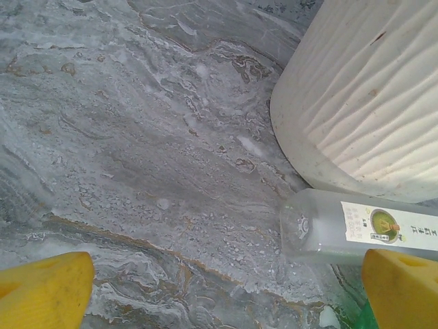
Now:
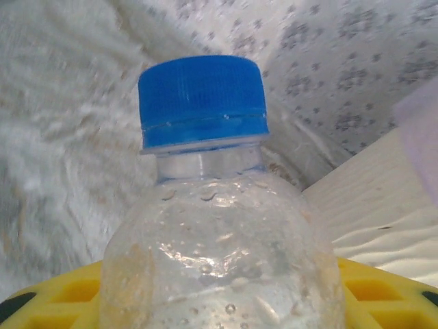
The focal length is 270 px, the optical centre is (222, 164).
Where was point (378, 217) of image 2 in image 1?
[367, 31]
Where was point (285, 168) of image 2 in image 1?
[255, 59]
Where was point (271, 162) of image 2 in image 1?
[237, 55]
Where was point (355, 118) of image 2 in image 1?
out of view
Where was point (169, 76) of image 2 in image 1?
moved
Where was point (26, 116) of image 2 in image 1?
out of view
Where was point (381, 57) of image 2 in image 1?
out of view
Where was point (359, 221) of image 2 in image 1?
[346, 50]
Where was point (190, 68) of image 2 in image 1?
moved
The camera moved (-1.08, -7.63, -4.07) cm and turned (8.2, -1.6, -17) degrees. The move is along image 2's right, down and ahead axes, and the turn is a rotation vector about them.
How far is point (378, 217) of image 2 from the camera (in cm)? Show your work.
In image 1: (367, 31)
Lens distortion: small
Corrected for the turn = (367, 31) rotated by (-8.2, 1.6, 17) degrees = (396, 120)
Disparity in y = 120 - 217 = -97 px
Pixels from centre = 120 - 164 = -44 px
Depth = (focal length * move down - pixels from centre * move ahead) / disparity = (270 * (-7.63) - (-44) * (-4.07)) / (-97) = (-2060.1 - 179.08) / (-97) = -2239.18 / (-97) = 23.1 cm
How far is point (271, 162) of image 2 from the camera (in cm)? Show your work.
In image 1: (237, 55)
Lens distortion: small
Corrected for the turn = (237, 55) rotated by (-8.2, 1.6, 17) degrees = (268, 107)
Disparity in y = 107 - 162 = -55 px
Pixels from centre = 107 - 164 = -57 px
Depth = (focal length * move down - pixels from centre * move ahead) / disparity = (270 * (-7.63) - (-57) * (-4.07)) / (-55) = (-2060.1 - 231.99) / (-55) = -2292.09 / (-55) = 41.7 cm
